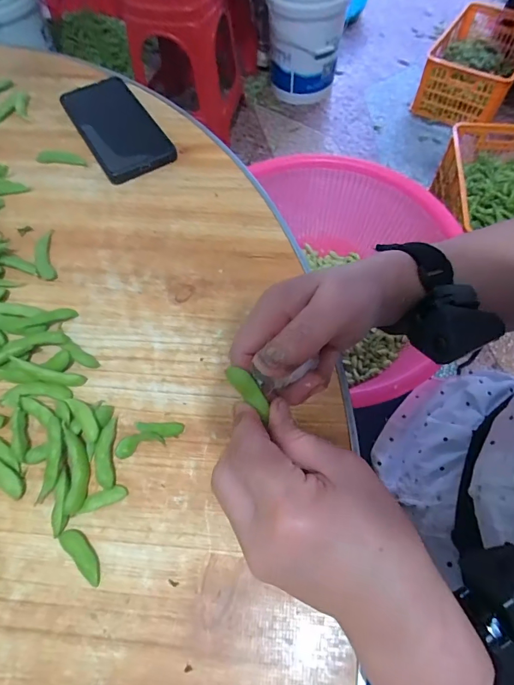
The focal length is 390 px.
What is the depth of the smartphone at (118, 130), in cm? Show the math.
Edge pixels: (91, 84), (149, 173)
Actual size across the view ≈ 11.6 cm
Size in the image = √((149 − 91)² + (173 − 84)²) = 106 px
Distance from the camera = focal length × actual size ÷ size in the image = 390 × 11.6 ÷ 106 = 42.7 cm
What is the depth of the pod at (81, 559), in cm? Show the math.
Edge pixels: (62, 531), (99, 583)
Actual size across the view ≈ 4.2 cm
Size in the image = √((99 − 62)² + (583 − 531)²) = 64 px
Distance from the camera = focal length × actual size ÷ size in the image = 390 × 4.2 ÷ 64 = 25.6 cm
